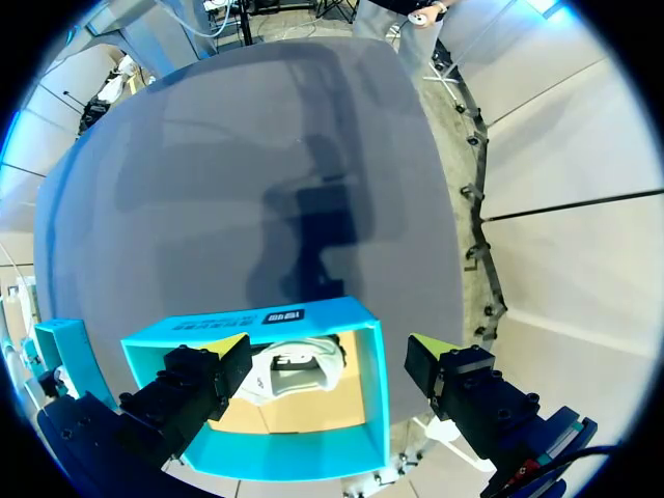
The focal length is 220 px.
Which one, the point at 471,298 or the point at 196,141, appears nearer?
the point at 196,141

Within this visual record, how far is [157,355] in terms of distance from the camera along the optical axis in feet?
0.871

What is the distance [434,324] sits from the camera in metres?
0.385

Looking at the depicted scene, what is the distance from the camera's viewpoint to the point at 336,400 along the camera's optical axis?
0.359 meters

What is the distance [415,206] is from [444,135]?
1.294 metres

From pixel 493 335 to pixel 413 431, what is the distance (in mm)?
911

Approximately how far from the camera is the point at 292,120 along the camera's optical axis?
1.175ft

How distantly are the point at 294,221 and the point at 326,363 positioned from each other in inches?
8.91

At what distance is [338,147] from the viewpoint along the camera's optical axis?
0.367m

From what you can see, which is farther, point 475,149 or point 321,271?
point 475,149

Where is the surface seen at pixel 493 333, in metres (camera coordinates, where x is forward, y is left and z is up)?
(1.187, -1.176, -0.575)

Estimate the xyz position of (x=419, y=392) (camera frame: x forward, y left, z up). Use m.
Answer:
(0.385, -0.197, -0.306)

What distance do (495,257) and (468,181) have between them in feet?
1.807

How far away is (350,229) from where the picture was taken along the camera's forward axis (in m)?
0.368

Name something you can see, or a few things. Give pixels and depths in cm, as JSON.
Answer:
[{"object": "white shoe", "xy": [296, 367], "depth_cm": 30.9}]

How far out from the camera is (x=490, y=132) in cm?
111.7

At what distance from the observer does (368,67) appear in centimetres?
37.5
